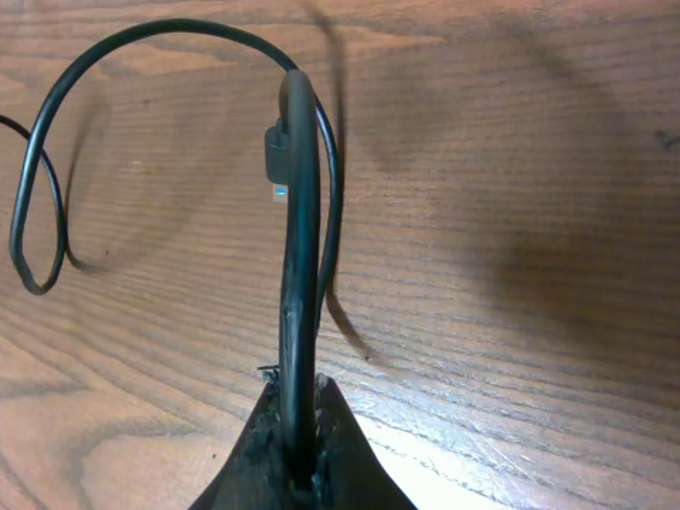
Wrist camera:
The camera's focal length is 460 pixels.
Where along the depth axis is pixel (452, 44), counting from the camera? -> 0.186m
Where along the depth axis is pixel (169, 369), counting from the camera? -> 0.219m
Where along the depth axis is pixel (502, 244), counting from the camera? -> 0.169m
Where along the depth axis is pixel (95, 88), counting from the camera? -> 0.268m
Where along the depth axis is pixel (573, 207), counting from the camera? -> 0.163m
